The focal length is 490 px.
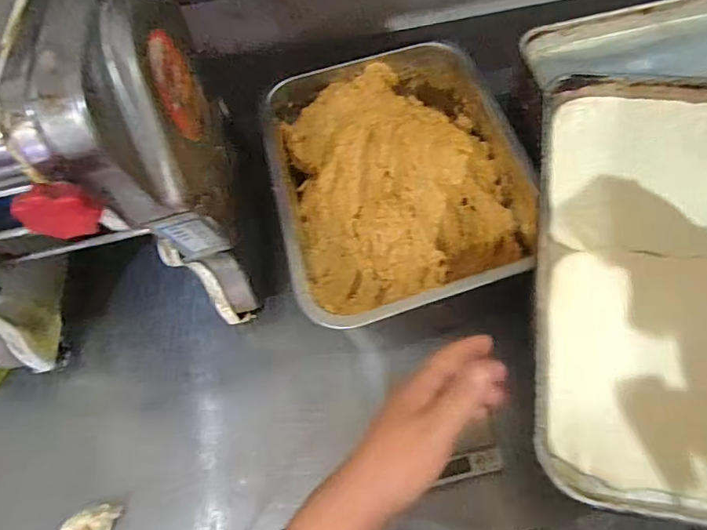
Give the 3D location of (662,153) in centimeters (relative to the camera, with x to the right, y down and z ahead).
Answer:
(30.1, -10.9, 42.7)

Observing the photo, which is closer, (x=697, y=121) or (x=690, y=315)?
(x=690, y=315)

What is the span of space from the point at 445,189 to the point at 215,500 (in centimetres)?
96.7

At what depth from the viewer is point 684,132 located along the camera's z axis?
433mm

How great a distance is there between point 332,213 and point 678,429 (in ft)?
1.268

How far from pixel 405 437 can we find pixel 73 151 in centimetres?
27.8

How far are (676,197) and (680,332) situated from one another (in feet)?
0.437

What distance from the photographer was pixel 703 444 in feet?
1.052

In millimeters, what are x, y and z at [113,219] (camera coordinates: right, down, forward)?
(-181, -37, 415)

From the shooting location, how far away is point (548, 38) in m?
0.561

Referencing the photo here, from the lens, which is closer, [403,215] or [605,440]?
[605,440]

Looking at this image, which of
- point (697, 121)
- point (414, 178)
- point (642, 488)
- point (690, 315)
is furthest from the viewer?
point (414, 178)

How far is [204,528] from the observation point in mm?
1135

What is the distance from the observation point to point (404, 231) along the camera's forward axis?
55.0 cm

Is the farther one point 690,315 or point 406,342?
point 406,342

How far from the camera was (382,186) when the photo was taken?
58.9cm

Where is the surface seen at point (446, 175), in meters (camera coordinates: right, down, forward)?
(0.111, -0.105, 0.551)

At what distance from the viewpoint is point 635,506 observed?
0.296 m

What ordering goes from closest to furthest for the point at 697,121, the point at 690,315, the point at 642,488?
the point at 642,488 → the point at 690,315 → the point at 697,121

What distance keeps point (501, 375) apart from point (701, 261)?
8.01 inches

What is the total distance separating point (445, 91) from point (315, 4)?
1.140ft

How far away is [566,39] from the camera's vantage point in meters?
0.559

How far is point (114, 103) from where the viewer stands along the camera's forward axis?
36.8cm
